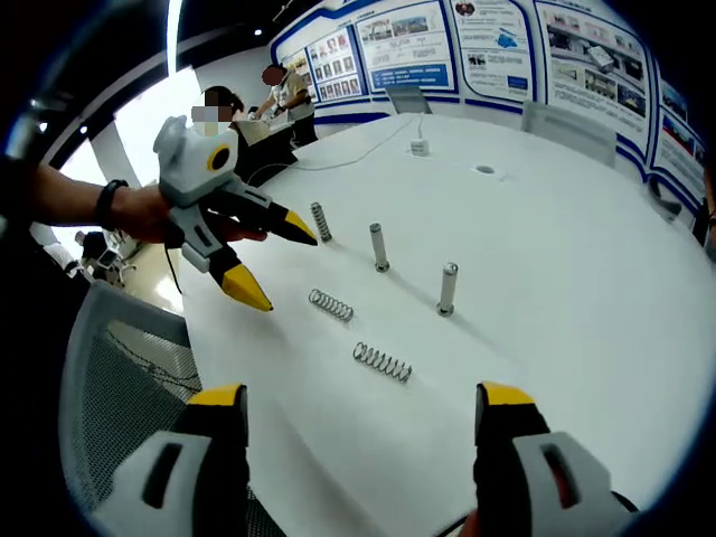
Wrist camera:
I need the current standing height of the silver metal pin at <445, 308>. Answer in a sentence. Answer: The silver metal pin at <445, 308> rises 0.057 m from the tabletop.
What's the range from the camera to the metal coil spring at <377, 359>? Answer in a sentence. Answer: The depth of the metal coil spring at <377, 359> is 0.193 m.
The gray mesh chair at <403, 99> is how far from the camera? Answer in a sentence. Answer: Looking through the camera, the gray mesh chair at <403, 99> is about 1.539 m away.
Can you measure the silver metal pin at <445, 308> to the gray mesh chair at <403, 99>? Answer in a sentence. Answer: A string stretched from the silver metal pin at <445, 308> to the gray mesh chair at <403, 99> would measure 2.039 m.
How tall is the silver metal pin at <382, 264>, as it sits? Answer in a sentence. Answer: The silver metal pin at <382, 264> stands 0.056 m high.
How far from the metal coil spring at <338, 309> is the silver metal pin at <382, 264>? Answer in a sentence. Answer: Measured in 3D, the distance from the silver metal pin at <382, 264> to the metal coil spring at <338, 309> is 0.071 m.
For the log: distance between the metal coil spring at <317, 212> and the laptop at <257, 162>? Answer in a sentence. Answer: A string stretched from the metal coil spring at <317, 212> to the laptop at <257, 162> would measure 0.421 m.
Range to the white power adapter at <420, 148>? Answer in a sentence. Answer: The white power adapter at <420, 148> has a depth from the camera of 0.476 m.
